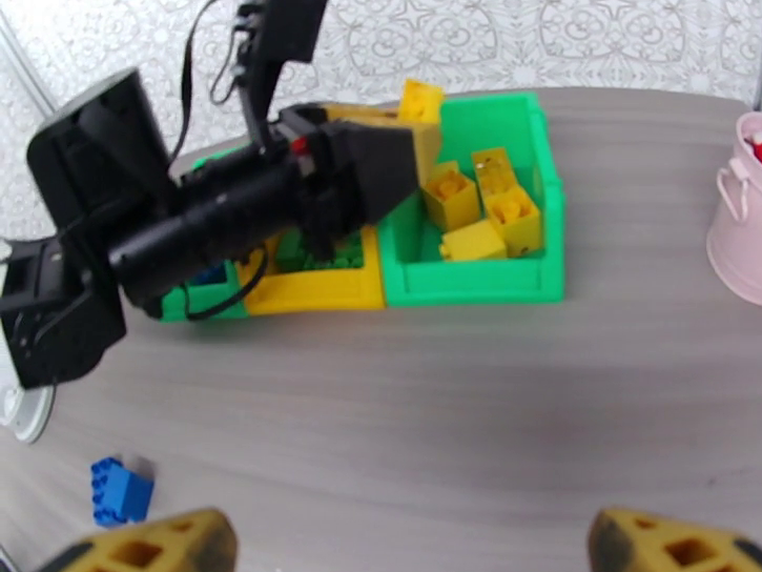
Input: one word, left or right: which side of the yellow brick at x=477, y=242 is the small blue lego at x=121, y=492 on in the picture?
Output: left
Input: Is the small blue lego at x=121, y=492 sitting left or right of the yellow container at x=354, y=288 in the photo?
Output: left
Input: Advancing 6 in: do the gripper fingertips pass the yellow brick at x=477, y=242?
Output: no
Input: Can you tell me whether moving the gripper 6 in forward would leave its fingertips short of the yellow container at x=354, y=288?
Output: yes
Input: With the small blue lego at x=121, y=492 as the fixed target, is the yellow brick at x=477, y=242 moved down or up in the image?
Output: down
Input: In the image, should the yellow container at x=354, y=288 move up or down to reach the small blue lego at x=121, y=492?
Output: down
